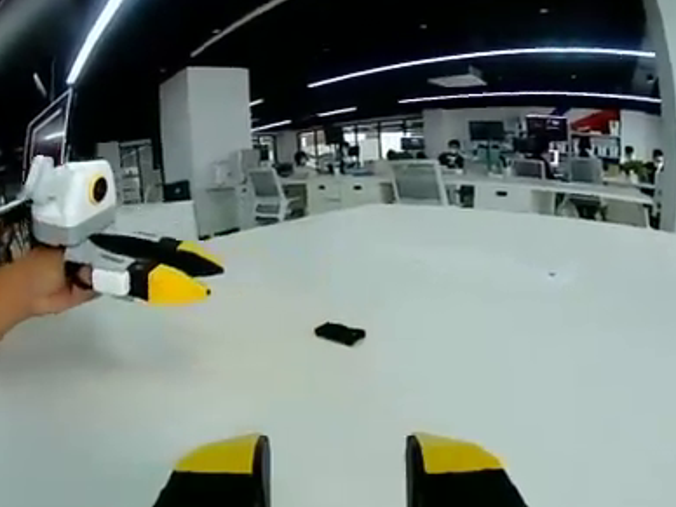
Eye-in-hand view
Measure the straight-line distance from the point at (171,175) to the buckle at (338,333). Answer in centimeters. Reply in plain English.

Somewhere around 510.6 centimetres.

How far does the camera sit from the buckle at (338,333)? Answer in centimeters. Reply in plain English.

About 30.4 centimetres.

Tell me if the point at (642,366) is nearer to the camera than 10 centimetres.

no

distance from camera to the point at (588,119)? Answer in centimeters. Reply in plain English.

Around 419.8 centimetres.

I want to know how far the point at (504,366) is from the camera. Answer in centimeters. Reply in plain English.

Maybe 23.7 centimetres.

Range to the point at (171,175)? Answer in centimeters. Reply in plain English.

470.9 centimetres.

